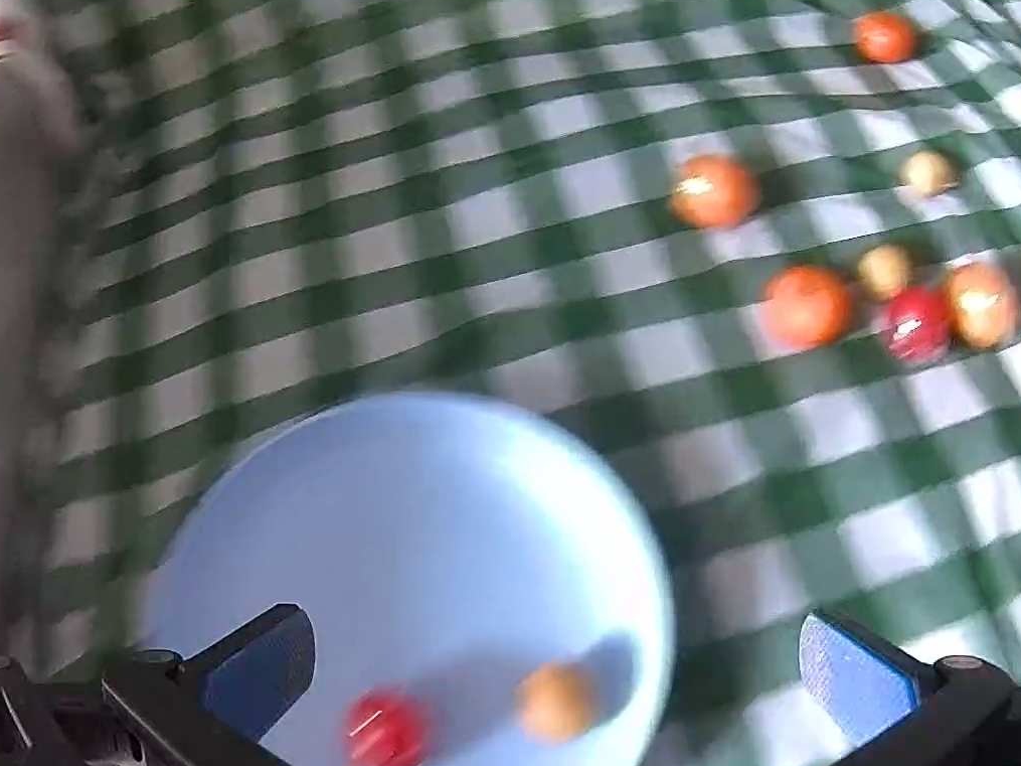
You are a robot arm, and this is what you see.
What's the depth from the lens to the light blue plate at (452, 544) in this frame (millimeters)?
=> 288 mm
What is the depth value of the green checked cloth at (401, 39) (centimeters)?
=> 45.1 cm
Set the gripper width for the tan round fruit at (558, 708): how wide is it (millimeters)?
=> 26 mm
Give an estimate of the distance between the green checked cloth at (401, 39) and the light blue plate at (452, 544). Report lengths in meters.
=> 0.355 m
